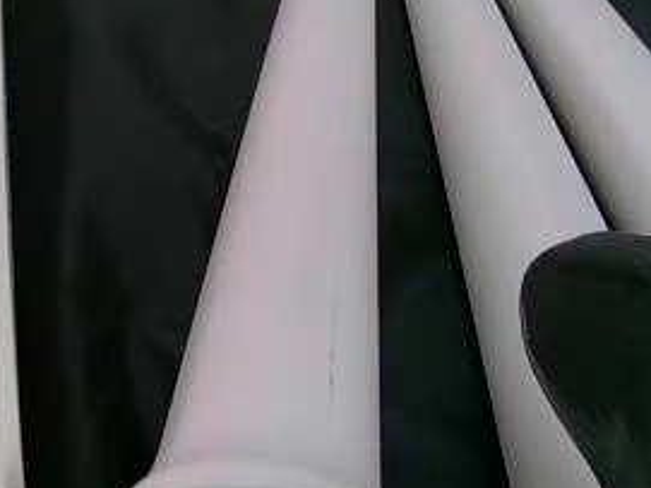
range delta the surface at (106, 56) minus the surface at (325, 167) (mm): 93
direct distance the surface at (106, 56)–the surface at (366, 409) (mm): 185
camera depth of the surface at (303, 356) (mm): 160
nearer the camera, the surface at (423, 51) or the surface at (529, 131): surface at (529, 131)
camera depth of the surface at (366, 409) (mm): 159
the surface at (291, 330) to the surface at (325, 167) straight line (mm): 55
direct distance the surface at (303, 356)–the surface at (529, 131) (mm): 108
